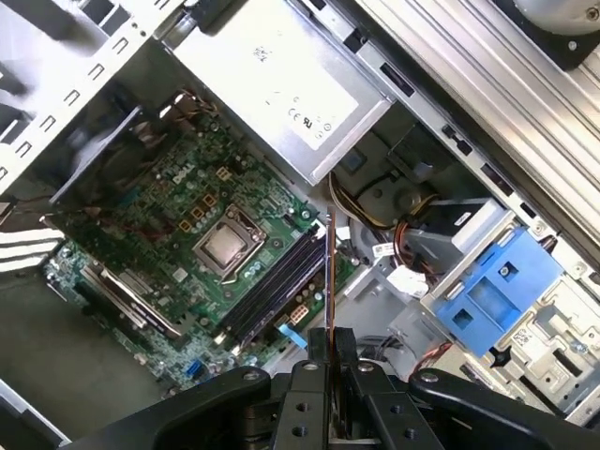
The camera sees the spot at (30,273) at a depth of 37.8 centimeters.
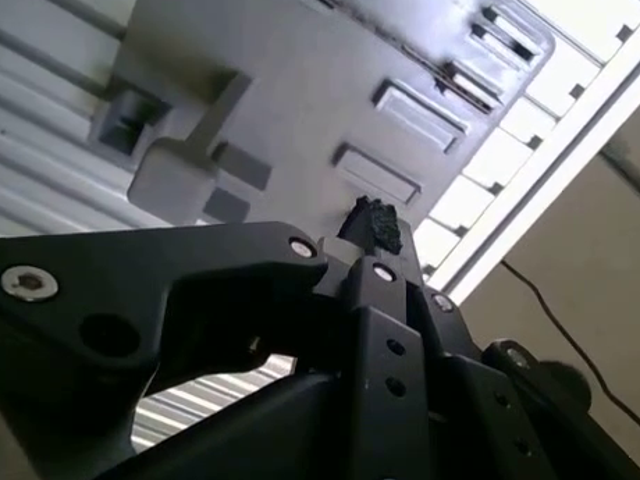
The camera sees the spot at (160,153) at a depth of 21.7 centimeters.
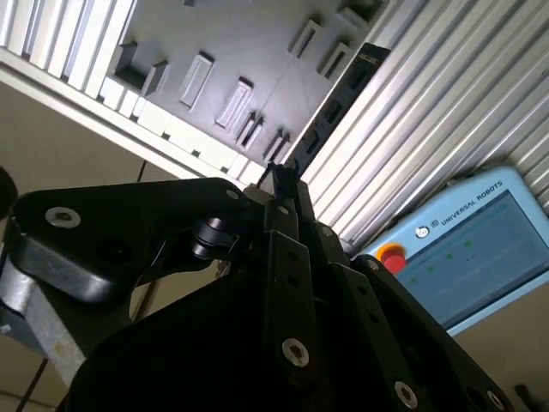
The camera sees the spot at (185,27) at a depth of 33.4 centimeters.
